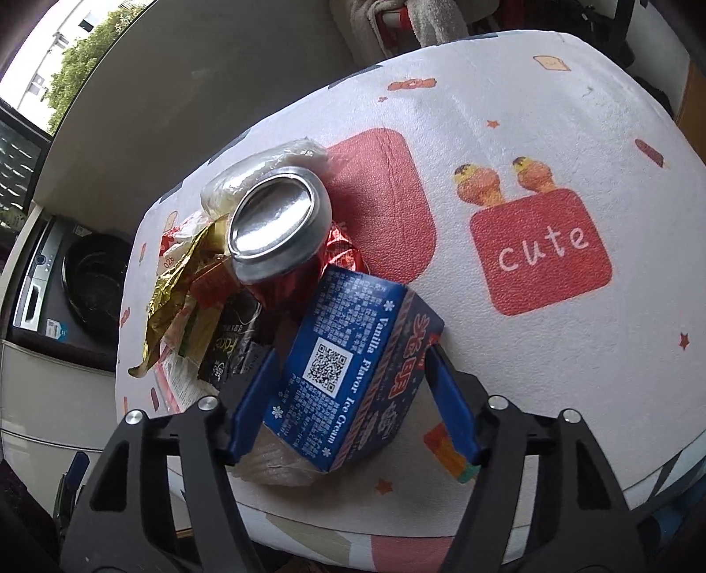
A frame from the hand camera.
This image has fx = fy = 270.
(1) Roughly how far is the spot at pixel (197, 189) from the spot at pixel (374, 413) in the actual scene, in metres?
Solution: 0.466m.
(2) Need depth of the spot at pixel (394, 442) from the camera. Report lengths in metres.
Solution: 0.151m.
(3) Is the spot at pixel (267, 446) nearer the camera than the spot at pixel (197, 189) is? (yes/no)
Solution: Yes.
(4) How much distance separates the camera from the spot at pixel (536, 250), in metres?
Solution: 0.147m.
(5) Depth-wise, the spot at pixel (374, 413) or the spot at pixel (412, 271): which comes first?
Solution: The spot at pixel (374, 413).
